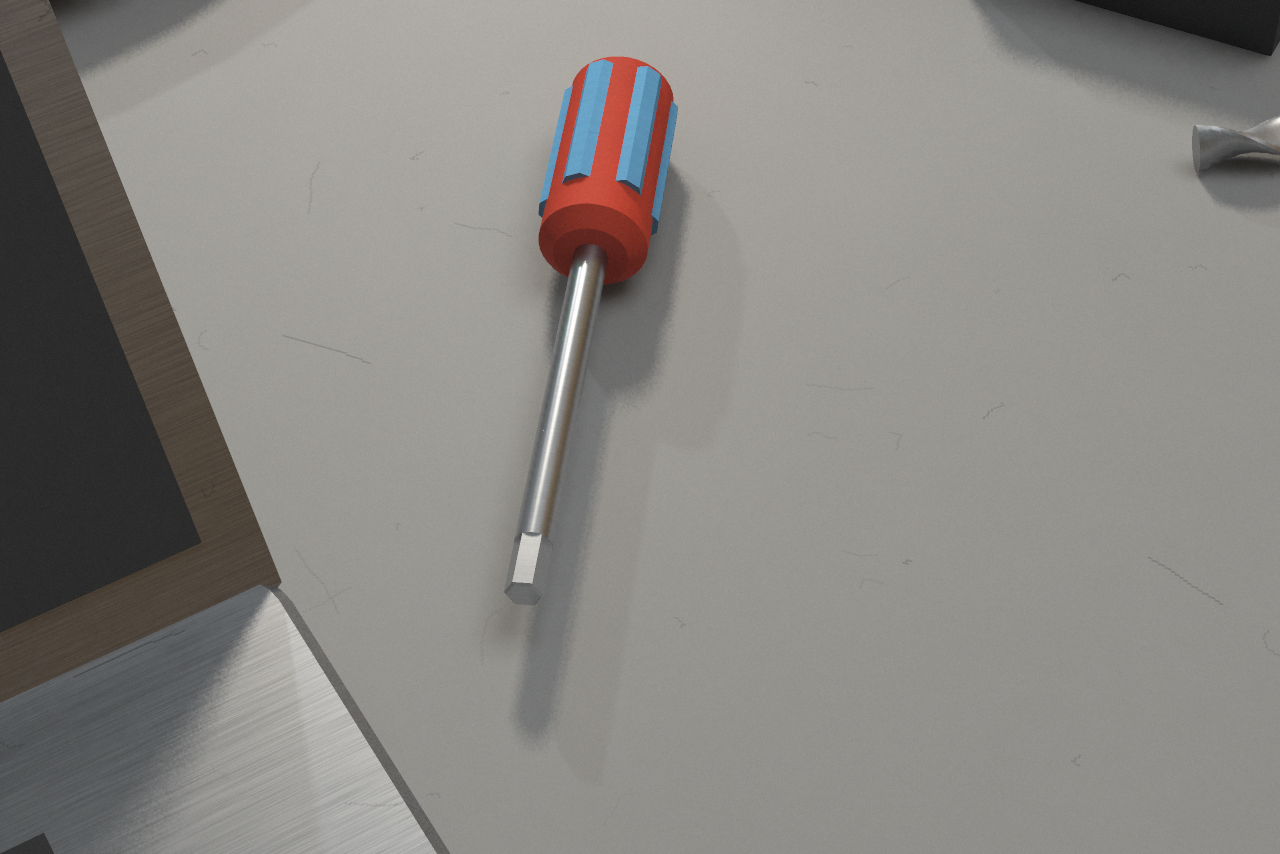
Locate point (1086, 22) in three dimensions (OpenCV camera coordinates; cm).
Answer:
(8.8, -8.0, 45.4)

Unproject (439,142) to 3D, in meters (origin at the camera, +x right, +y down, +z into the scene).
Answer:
(-0.038, -0.054, 0.436)

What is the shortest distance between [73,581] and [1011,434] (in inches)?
6.00

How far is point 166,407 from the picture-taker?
13.36 inches

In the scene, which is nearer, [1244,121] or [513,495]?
[513,495]

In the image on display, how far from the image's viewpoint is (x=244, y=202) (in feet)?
1.399

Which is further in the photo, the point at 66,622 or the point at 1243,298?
the point at 1243,298

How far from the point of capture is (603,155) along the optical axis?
40.1cm

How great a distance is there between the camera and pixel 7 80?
12.72 inches

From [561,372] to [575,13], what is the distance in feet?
0.374

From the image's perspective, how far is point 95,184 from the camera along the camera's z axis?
33.1 cm

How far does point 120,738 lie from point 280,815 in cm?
2.8

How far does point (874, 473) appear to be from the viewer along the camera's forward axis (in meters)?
0.376

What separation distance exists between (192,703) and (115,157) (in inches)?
5.57

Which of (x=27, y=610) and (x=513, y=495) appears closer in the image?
(x=27, y=610)

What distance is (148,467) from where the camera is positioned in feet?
1.112

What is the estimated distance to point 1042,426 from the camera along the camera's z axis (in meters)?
0.381
